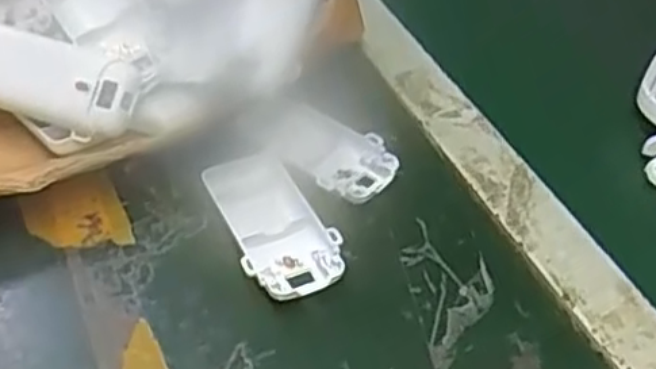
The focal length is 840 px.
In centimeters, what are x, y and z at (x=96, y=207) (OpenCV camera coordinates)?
(-12.4, 1.2, 44.5)

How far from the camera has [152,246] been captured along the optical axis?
435 mm

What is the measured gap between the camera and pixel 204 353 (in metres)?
0.395

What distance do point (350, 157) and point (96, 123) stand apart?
0.470 feet

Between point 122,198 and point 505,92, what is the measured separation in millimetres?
453

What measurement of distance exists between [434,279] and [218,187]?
0.125 meters

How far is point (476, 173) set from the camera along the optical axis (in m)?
0.490

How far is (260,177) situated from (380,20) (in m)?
0.148

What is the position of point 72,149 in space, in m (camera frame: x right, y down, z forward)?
(-0.138, -0.019, 0.447)

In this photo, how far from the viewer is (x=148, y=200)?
0.454 m

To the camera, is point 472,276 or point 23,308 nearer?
point 23,308

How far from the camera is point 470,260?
451 millimetres

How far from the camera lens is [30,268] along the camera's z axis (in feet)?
1.383

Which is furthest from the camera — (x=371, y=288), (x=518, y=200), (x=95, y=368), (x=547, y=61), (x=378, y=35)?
(x=547, y=61)

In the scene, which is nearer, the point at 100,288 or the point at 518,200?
the point at 100,288

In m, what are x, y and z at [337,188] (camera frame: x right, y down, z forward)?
(0.005, 0.002, 0.463)

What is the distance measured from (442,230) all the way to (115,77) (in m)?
0.195

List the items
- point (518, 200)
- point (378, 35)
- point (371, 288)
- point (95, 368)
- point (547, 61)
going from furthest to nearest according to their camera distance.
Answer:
point (547, 61)
point (378, 35)
point (518, 200)
point (371, 288)
point (95, 368)

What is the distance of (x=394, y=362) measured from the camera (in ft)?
1.322

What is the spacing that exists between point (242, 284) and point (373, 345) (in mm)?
71

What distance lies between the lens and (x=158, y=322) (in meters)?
0.404

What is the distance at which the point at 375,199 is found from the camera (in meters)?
0.470

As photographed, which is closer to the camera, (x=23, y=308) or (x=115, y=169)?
(x=23, y=308)
